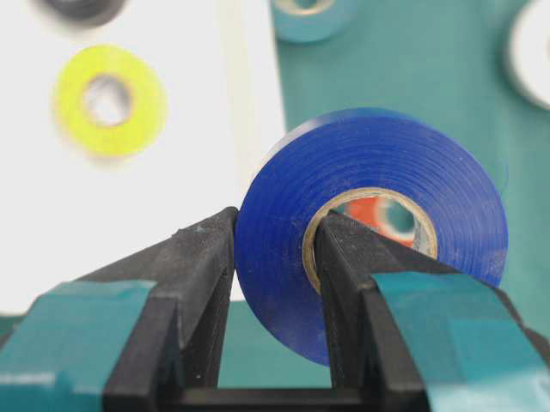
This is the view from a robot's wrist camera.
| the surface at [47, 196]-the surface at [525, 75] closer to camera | The surface at [525, 75]. |
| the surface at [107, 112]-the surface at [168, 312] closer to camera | The surface at [168, 312]. |
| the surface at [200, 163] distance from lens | 38.0 centimeters. |
